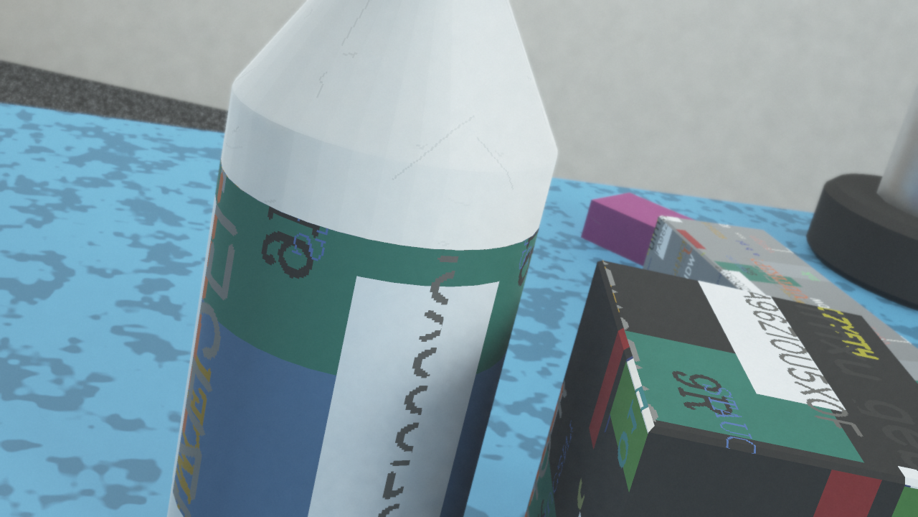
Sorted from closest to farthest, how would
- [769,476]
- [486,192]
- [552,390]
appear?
1. [769,476]
2. [486,192]
3. [552,390]

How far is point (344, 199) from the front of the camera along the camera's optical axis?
177 mm

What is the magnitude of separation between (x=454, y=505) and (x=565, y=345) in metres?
0.159

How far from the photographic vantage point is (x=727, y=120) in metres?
3.164

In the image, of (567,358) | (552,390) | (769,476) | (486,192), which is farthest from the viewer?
(567,358)

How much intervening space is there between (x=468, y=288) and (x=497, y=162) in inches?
0.89

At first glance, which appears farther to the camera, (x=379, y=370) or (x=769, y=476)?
(x=379, y=370)

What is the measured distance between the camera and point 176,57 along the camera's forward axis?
3144 mm

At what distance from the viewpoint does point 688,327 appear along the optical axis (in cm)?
19.8

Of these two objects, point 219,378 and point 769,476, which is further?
point 219,378

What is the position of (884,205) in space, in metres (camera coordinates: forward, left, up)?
(0.511, -0.198, 0.025)

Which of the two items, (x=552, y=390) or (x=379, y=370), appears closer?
(x=379, y=370)

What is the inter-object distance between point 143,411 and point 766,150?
3095 millimetres

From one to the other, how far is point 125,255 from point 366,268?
0.199 metres

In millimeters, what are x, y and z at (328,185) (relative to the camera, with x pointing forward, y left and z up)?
(177, 21, 12)

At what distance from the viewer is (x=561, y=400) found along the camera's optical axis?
231mm

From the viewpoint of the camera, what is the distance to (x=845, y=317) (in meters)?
0.223

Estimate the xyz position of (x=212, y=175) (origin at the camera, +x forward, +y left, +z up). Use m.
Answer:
(0.448, 0.100, 0.034)

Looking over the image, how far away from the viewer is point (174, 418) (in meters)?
0.273

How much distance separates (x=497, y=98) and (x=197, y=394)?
7.9cm

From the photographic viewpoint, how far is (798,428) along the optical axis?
0.169 meters

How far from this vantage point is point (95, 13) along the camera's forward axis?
310.6cm
